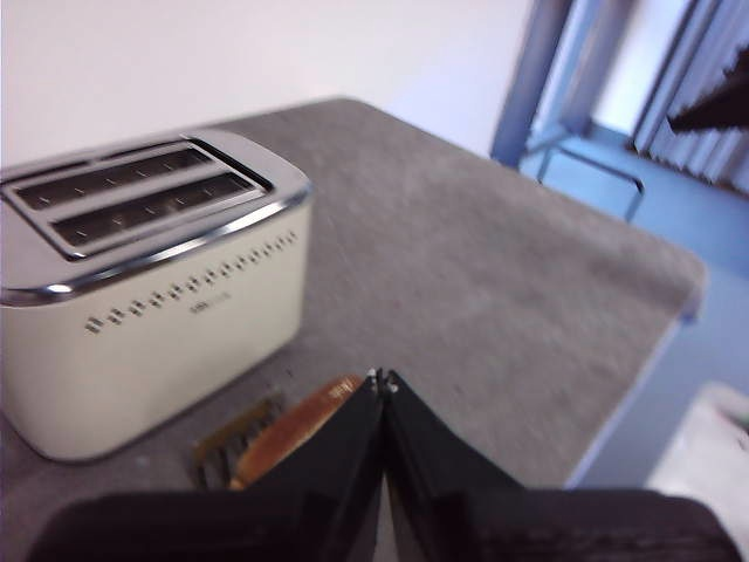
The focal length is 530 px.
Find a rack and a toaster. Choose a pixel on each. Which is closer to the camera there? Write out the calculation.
Rack: pixel (235, 437), depth ≈ 43.2 cm
Toaster: pixel (153, 294), depth ≈ 34.3 cm
Depths: 34.3 < 43.2
Answer: toaster
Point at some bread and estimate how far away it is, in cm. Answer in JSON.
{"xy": [294, 427], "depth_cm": 28.9}
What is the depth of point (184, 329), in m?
0.381
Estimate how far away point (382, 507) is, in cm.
41.2
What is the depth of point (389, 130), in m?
1.024
